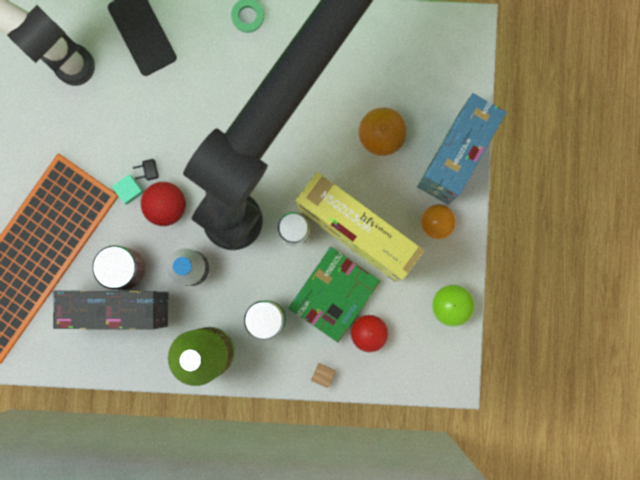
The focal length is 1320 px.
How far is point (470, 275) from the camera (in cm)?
230.0
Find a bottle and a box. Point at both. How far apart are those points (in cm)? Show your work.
Bottle: at (200, 355), depth ≈ 200.5 cm
Box: at (110, 310), depth ≈ 211.2 cm
Offset in the image plane ≈ 16.6 cm
Depth offset = 211.2 - 200.5 = 10.7 cm
Total distance = √(offset in the image plane² + depth offset²) = √(16.6² + 10.7²) = 19.7 cm
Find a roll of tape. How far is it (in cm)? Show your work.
Location: (249, 26)
Edges: (231, 16), (263, 16)
Size in the image = 263 - 231 = 32 px
Real size ≈ 5.6 cm
Depth = focal length × real size / size in the image = 1320 × 5.6 / 32 = 231.0 cm
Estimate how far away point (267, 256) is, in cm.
230.4
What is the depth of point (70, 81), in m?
2.29
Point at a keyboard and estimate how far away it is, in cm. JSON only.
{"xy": [46, 242], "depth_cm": 229.2}
